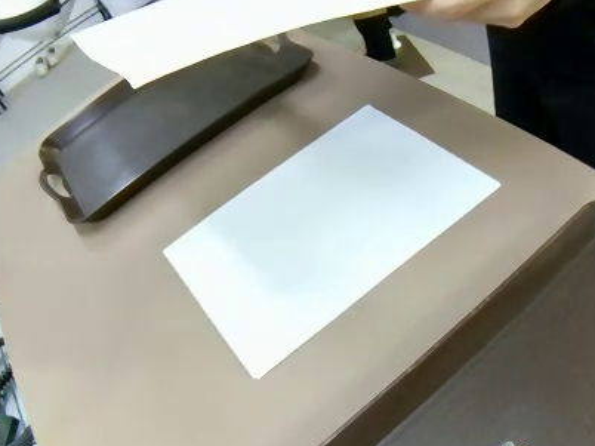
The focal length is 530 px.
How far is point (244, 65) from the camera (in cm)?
74.3
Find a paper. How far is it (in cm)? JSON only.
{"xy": [307, 240], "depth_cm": 52.2}
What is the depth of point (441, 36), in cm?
228.2
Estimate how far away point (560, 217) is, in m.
0.466
